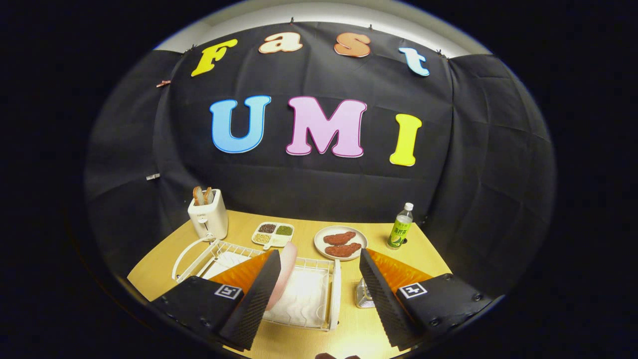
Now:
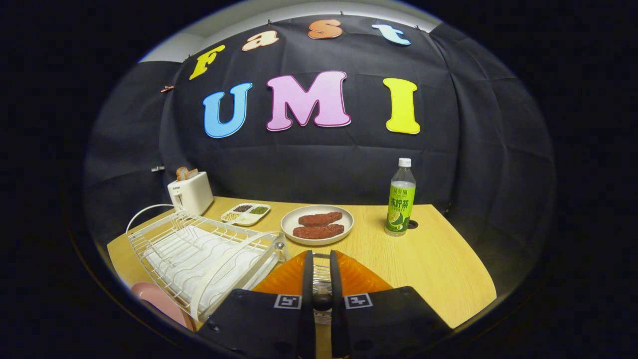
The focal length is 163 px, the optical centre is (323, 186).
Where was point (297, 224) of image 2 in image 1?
[324, 243]
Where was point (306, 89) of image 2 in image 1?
[328, 117]
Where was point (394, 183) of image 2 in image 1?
[398, 218]
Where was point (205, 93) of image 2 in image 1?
[213, 97]
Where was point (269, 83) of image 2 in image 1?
[291, 102]
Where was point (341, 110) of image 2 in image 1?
[357, 142]
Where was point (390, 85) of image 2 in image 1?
[400, 120]
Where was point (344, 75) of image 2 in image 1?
[364, 106]
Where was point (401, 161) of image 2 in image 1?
[407, 206]
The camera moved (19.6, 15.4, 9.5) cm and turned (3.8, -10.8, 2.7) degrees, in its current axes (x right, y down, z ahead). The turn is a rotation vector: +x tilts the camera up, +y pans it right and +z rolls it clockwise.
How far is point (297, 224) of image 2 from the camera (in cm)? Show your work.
In image 1: (324, 243)
Lens distortion: too large to triangulate
Depth ~ 45.5 cm
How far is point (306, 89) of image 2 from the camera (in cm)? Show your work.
In image 1: (328, 117)
Lens distortion: too large to triangulate
Depth ~ 55.8 cm
